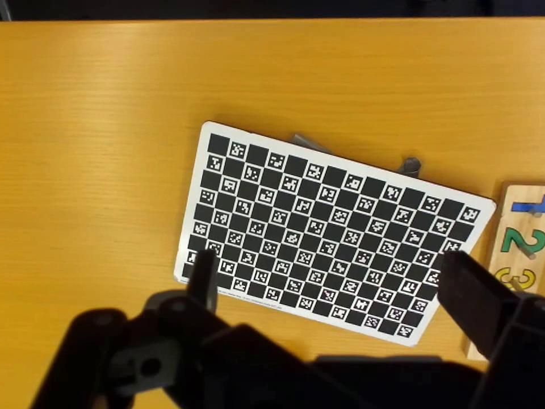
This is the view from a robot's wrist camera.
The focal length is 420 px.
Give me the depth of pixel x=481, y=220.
Roughly 428 mm from the viewpoint.
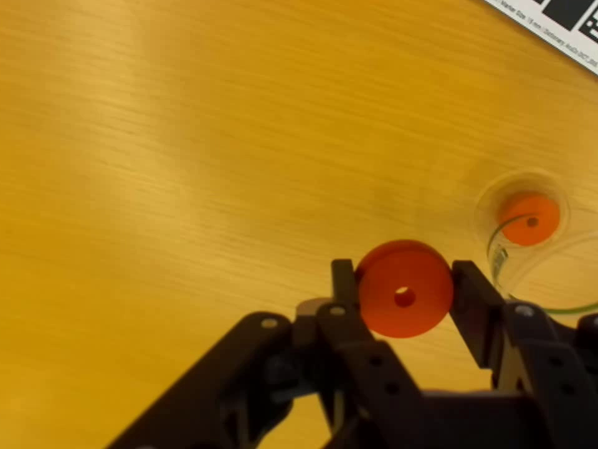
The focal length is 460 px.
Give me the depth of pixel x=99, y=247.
Roughly 346 mm from the viewpoint.
